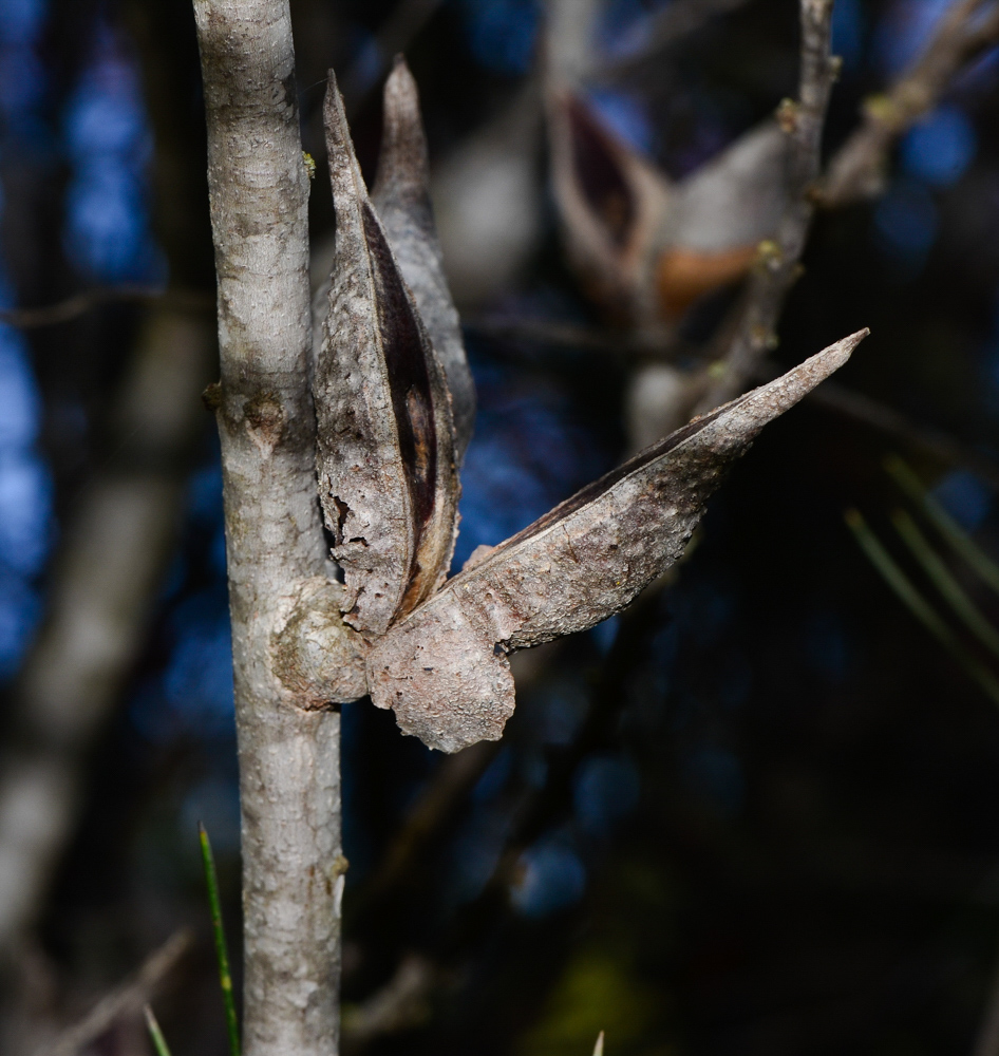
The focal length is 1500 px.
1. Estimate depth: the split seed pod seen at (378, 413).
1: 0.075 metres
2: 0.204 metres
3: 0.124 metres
1: 0.075 metres
